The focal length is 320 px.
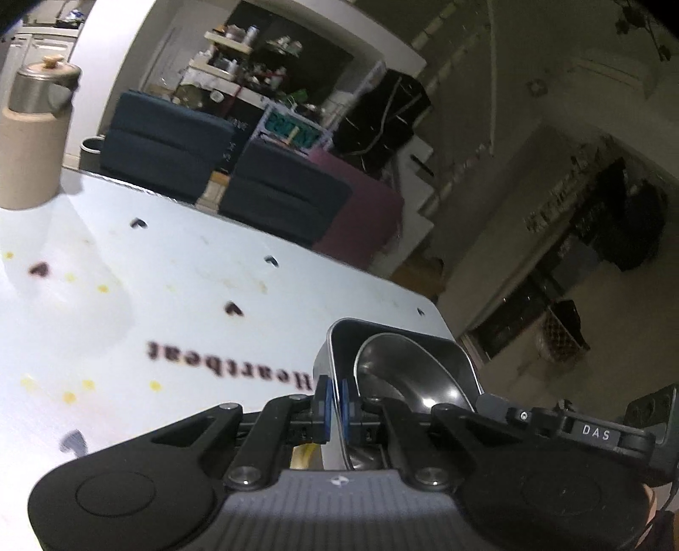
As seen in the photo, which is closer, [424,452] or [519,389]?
[424,452]

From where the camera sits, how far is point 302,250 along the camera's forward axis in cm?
67.0

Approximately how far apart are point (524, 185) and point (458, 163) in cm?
78.8

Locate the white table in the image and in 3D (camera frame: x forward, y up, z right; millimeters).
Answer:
(169, 305), at (366, 5, -220)

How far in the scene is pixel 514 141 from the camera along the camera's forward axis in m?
2.119

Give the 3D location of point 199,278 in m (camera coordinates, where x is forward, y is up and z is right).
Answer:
(0.433, 0.046, -0.208)

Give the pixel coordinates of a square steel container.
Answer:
[346, 340]

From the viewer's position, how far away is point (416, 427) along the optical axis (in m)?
0.083

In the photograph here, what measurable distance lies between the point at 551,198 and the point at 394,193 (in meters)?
1.104

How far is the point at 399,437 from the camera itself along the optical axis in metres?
0.076

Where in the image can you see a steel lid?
[44,93]

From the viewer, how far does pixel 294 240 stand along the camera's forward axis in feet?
3.430

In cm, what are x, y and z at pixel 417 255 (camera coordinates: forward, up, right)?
(295.6, 52.1, 74.3)

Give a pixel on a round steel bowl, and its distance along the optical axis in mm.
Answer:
(403, 381), 203 mm

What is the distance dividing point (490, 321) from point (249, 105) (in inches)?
101.64

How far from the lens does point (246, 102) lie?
157.2 cm

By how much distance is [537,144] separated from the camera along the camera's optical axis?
2.147 m

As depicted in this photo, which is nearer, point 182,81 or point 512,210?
point 182,81

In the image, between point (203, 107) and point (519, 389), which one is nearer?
point (203, 107)

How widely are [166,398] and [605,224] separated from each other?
2.354 meters

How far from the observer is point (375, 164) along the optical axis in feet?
6.367
